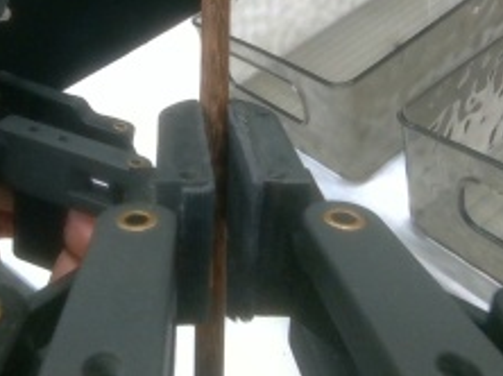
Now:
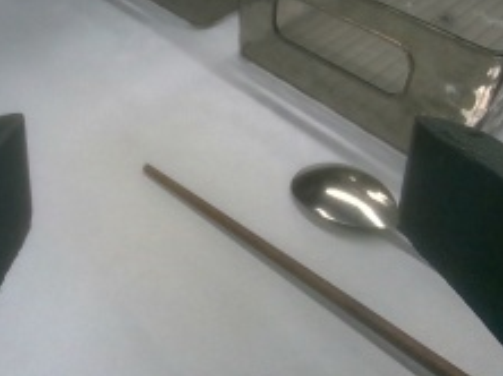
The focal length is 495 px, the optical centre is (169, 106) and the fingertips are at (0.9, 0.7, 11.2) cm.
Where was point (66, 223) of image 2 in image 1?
out of view
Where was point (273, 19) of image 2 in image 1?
[459, 205]
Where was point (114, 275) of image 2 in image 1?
out of view
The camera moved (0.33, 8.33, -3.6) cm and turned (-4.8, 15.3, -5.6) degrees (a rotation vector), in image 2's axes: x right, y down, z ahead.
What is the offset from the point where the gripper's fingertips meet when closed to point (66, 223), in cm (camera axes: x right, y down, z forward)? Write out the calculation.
Same point in image 1: out of view, so can't triangulate
Depth by eye ~ 23.9 cm
Right of the camera = (x - centre x) * depth / focal length = (66 - 169) * 23.9 / 495 = -5.0 cm
Down from the camera = (y - centre y) * depth / focal length = (223 - 106) * 23.9 / 495 = 5.6 cm
From the fingertips = (right, down, depth) - fingertips = (-5.0, 5.6, 23.9) - (0.9, 0.7, 11.2) = (-5.9, 4.9, 12.7) cm
Between the fingers? no
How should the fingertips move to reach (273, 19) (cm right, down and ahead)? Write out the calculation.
Same point in image 1: (459, 205)
Lens distortion: small
Corrected for the turn = (459, 205) rotated by (4.8, -15.3, 5.6) degrees = (292, 173)
Shift in y = 173 - 19 = 154 px
Pixels from centre = 173 - 106 = 67 px
Depth = (focal length * move down - pixels from centre * move ahead) / shift = (495 * 8.33 - 67 * (-3.6)) / 154 = (4123.35 - (-241.2)) / 154 = 4364.55 / 154 = 28.3 cm
Right of the camera = (x - centre x) * depth / focal length = (273 - 169) * 28.3 / 495 = 5.9 cm
Down from the camera = (y - centre y) * depth / focal length = (19 - 106) * 28.3 / 495 = -5.0 cm
From the fingertips = (right, down, depth) - fingertips = (5.9, -5.0, 28.3) - (0.9, 0.7, 11.2) = (5.0, -5.7, 17.1) cm
Between the fingers? no
